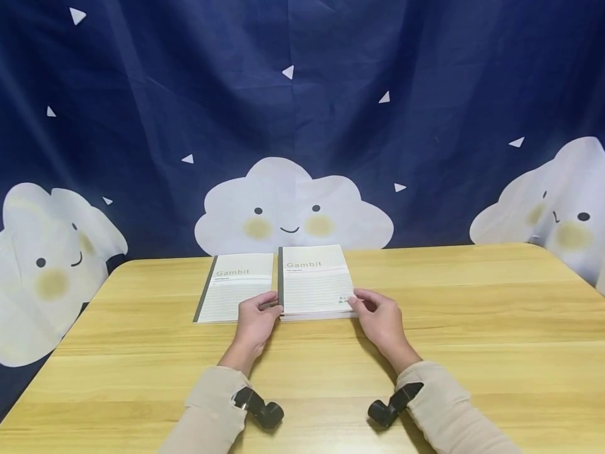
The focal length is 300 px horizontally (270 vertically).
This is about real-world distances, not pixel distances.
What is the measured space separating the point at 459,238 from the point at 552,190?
0.210m

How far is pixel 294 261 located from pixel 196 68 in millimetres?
441

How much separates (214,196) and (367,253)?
0.370 m

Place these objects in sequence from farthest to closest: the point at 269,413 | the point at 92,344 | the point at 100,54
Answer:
the point at 92,344 > the point at 100,54 > the point at 269,413

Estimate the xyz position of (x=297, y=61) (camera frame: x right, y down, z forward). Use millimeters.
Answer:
(-8, -300, 483)

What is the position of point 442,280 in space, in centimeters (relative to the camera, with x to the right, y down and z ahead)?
(27.4, 11.7, 60.0)

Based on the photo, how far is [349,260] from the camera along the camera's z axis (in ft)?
2.125

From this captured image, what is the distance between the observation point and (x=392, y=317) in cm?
47.2

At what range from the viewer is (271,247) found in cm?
70.2

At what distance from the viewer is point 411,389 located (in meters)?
0.385

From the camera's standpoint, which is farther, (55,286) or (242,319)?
(55,286)

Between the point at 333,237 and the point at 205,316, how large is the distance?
1.102ft

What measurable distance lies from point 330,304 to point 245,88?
0.446m

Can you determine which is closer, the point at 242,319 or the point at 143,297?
the point at 242,319

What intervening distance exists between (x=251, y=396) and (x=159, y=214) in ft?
1.528

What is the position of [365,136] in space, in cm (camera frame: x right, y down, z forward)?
(11.9, -19.0, 56.8)

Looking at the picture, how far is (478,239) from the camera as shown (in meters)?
0.709

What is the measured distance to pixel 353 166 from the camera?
0.606 metres

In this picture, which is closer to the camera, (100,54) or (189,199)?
(100,54)

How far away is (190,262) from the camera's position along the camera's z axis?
69.2 centimetres

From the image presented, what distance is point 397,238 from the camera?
703 millimetres

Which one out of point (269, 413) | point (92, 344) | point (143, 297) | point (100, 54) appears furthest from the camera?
point (143, 297)

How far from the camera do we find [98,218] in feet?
2.211
